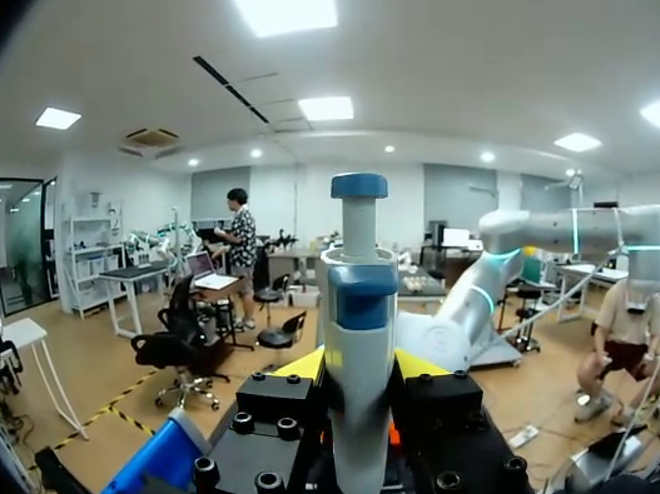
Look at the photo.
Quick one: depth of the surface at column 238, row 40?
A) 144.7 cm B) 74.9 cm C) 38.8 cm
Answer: A
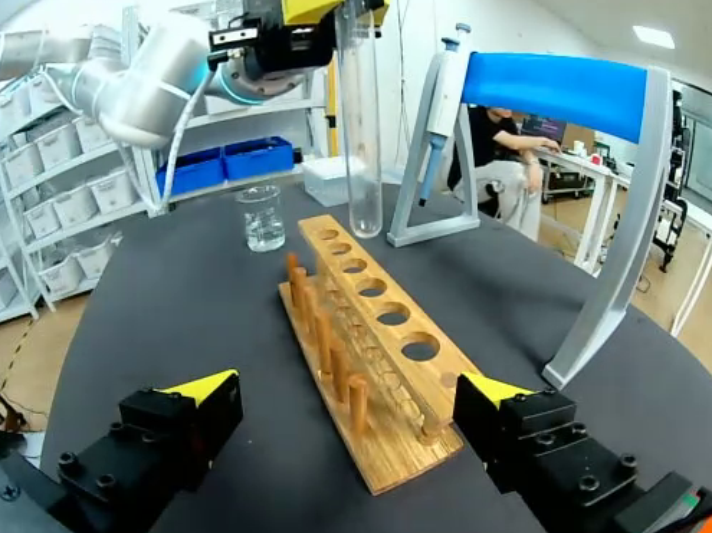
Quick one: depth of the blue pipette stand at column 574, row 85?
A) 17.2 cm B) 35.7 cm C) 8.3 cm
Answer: A
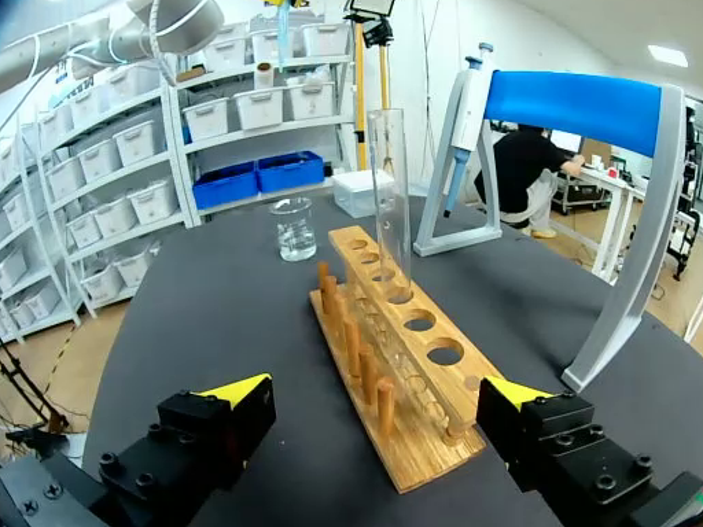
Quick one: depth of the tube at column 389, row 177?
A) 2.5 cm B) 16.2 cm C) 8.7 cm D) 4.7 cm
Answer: B
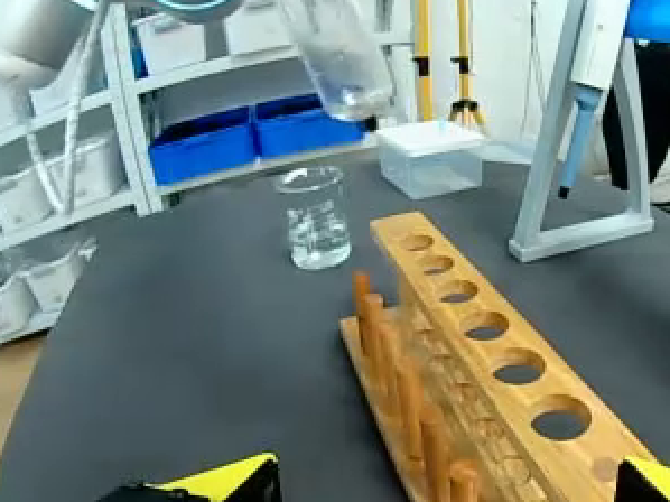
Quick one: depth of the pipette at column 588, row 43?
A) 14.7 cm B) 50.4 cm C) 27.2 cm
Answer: C
